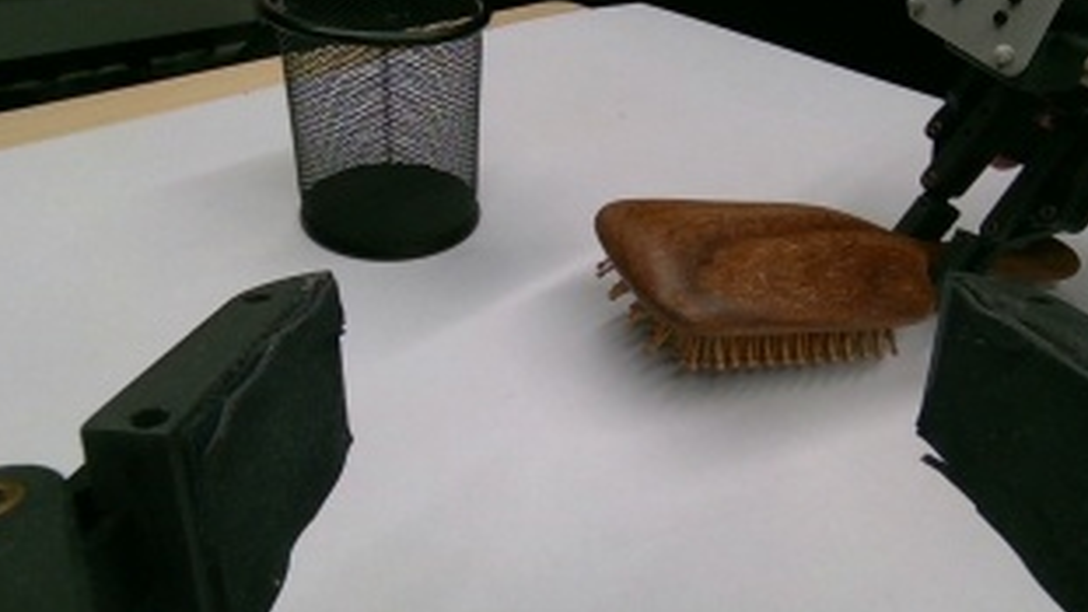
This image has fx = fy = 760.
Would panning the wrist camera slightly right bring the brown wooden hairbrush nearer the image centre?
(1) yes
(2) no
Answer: 1
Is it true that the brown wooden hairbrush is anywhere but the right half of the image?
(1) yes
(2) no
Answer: 2
